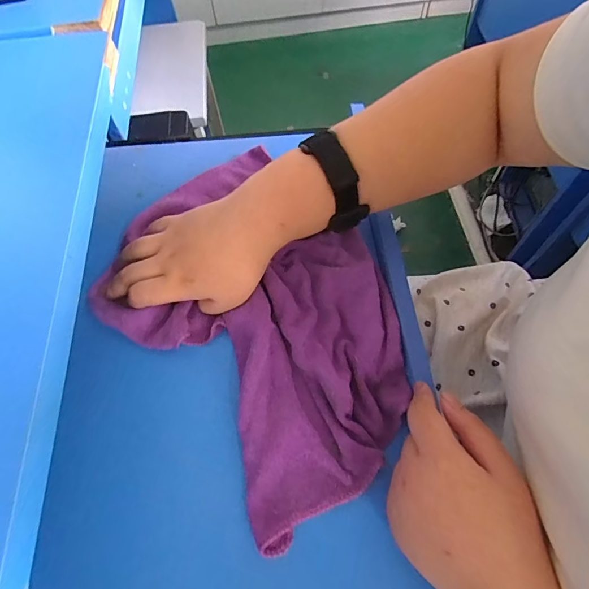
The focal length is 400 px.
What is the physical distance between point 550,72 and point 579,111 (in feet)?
0.103

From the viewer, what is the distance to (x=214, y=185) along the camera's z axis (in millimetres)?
419

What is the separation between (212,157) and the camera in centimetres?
44.8

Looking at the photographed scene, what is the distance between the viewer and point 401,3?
1619 mm

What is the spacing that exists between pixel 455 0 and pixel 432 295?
1773 millimetres

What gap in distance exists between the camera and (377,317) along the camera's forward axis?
13.14 inches

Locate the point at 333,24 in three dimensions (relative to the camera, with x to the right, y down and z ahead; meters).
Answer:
(0.165, -1.133, 1.657)

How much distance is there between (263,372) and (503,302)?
265mm

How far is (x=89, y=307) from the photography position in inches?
13.85

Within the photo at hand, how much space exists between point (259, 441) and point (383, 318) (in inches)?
5.57

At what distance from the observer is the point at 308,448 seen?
301mm

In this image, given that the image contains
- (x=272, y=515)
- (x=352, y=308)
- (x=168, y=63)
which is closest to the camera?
(x=272, y=515)

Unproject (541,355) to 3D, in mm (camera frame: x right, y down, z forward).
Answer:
(143, 35, 229)

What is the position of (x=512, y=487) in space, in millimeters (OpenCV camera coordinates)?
(125, 111, 227)

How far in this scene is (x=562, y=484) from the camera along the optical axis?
0.692 feet

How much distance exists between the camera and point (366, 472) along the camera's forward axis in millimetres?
292

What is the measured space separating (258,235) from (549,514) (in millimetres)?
248

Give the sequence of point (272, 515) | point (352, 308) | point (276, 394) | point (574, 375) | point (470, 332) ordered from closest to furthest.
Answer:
point (574, 375) → point (272, 515) → point (276, 394) → point (352, 308) → point (470, 332)

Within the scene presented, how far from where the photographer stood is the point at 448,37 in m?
1.637

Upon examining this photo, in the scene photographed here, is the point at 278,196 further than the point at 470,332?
No

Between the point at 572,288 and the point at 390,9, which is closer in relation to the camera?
the point at 572,288

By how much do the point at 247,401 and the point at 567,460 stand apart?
0.670 feet

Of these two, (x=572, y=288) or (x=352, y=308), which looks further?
(x=352, y=308)
